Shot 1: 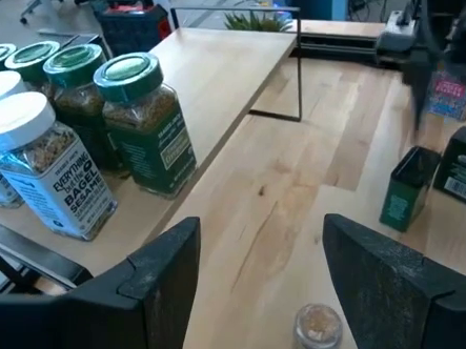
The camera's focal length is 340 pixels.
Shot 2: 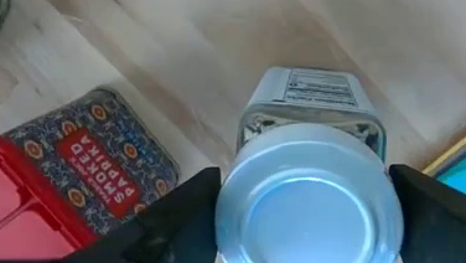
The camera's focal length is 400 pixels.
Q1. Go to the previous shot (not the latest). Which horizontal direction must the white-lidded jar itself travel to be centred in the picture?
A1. right

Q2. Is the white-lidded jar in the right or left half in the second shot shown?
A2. right

